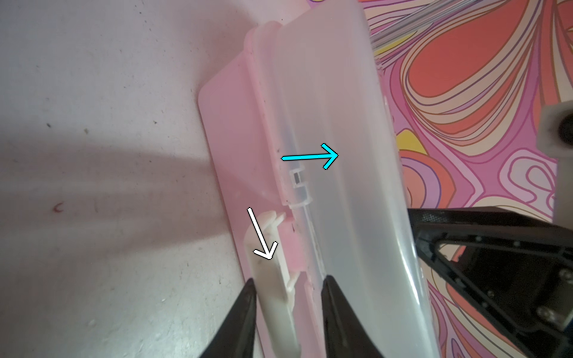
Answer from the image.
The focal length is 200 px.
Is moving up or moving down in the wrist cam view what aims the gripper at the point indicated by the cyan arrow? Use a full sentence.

In my own camera frame, to point at the point indicated by the cyan arrow I have to go up.

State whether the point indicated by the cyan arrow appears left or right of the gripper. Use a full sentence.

The lateral correction needed for the point indicated by the cyan arrow is to the right.

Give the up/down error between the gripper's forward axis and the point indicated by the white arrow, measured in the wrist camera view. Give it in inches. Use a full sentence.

According to the wrist camera, the point indicated by the white arrow sits relative to the claw's center line at 0.8 inches up.

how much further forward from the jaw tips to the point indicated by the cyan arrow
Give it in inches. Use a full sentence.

Ignoring sideways offset, the point indicated by the cyan arrow is ahead of the fingertips along the gripper's pointing direction by 1.8 inches.

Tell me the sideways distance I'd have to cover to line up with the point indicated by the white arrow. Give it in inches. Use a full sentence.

The horizontal offset in the image from the tool tip to the point indicated by the white arrow is 0.3 inches to the left.

